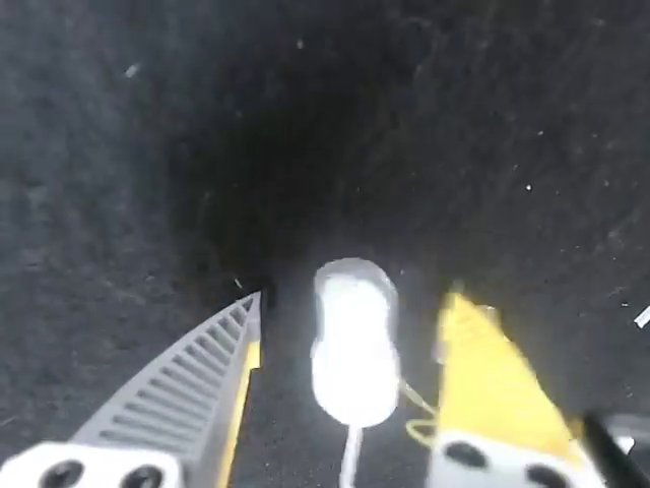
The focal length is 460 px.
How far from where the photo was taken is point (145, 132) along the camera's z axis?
0.360 feet

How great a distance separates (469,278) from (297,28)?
3.34 inches

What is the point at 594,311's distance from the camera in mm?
167

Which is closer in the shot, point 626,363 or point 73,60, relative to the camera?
point 73,60

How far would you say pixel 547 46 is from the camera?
93mm

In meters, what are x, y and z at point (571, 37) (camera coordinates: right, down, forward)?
(0.052, -0.040, 0.093)

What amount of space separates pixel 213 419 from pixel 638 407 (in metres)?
0.248

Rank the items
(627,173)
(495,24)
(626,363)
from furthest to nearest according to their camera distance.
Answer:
(626,363) → (627,173) → (495,24)

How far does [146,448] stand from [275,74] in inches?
3.11

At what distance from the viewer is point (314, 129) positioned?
11.0 centimetres

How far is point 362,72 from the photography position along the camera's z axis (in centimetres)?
9.9

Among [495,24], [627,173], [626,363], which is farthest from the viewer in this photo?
[626,363]

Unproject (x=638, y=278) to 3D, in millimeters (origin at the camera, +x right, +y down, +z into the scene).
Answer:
(113, 14, 160)

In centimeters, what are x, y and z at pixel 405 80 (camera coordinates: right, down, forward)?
(1.9, -3.2, 9.4)

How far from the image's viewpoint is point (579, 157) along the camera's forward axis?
0.369ft

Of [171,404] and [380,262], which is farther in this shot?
[380,262]

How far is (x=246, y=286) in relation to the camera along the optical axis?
0.482ft

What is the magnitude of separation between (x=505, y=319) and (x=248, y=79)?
11.4cm

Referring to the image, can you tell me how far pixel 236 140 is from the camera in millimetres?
114

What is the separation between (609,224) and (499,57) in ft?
0.244

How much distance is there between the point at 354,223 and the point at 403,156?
0.085 feet

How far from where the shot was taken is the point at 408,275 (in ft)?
0.442

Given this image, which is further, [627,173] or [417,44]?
[627,173]
